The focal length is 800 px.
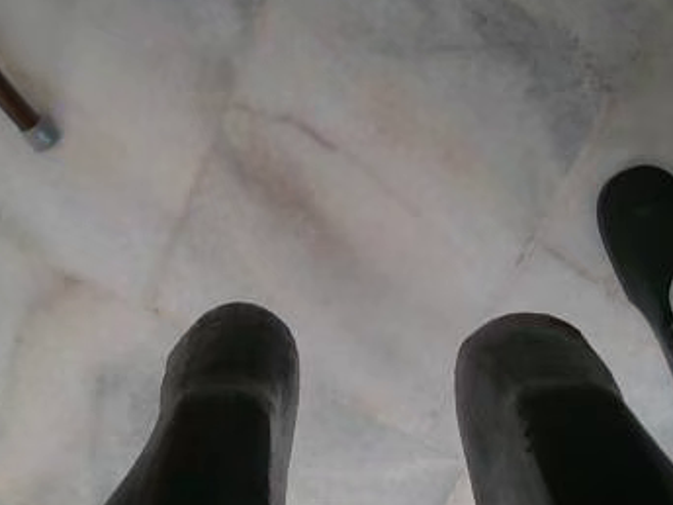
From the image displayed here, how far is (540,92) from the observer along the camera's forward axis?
597mm

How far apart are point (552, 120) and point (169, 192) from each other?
1.015 feet

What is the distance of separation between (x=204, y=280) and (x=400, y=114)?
0.209 m

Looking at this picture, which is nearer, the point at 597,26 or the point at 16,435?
the point at 597,26

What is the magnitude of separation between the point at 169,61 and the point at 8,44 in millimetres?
151

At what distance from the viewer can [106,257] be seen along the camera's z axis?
68.3 centimetres

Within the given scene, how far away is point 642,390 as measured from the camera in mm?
595

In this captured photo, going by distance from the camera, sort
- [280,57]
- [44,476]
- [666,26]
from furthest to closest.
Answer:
[44,476]
[280,57]
[666,26]

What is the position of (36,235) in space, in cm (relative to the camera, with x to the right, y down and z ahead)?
(-26.5, -1.4, 69.7)

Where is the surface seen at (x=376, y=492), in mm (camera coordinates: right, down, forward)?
(33, 198, 645)

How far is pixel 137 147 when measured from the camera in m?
0.667

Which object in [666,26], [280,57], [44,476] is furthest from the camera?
[44,476]

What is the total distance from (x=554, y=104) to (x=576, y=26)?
57mm

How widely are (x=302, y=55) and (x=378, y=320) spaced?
0.215 meters

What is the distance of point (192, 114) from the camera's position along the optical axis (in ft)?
2.147

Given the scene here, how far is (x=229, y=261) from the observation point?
2.157 feet

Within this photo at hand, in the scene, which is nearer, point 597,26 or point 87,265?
point 597,26

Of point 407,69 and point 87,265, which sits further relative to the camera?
point 87,265

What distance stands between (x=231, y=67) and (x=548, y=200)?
0.268 metres

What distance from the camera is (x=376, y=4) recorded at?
24.71 inches

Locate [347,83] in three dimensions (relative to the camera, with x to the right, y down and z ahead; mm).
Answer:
(8, -130, 626)

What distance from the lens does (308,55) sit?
631mm

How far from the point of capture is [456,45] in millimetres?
609
